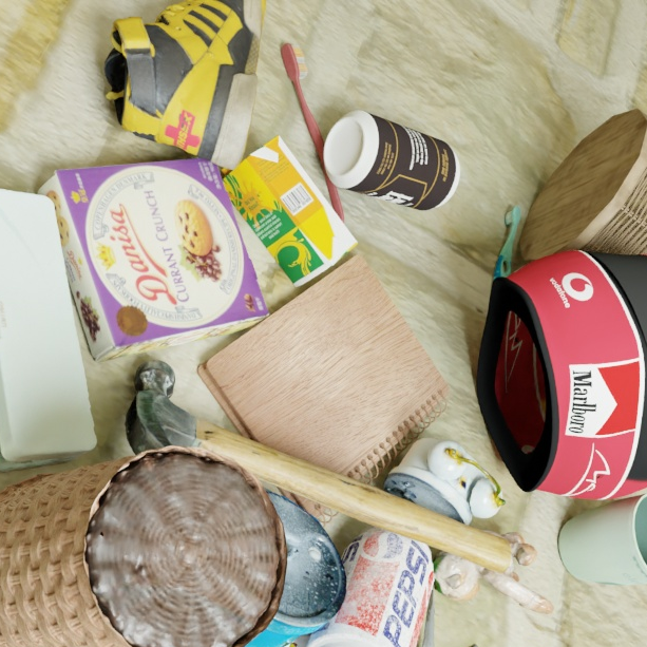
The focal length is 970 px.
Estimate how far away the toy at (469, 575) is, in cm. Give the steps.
Edges: (436, 584), (551, 603)
Actual size ≈ 10.4 cm
Size in pixels = √((551 - 436)² + (603 - 584)²) = 117 px
Depth = focal length · actual size / size in pixels = 970 · 10.4 / 117 = 86.2 cm
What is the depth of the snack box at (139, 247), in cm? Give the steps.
Edges: (124, 164), (181, 344)
Actual size ≈ 15.1 cm
Size in pixels = √((181 - 124)² + (344 - 164)²) = 189 px
Depth = focal length · actual size / size in pixels = 970 · 15.1 / 189 = 77.5 cm
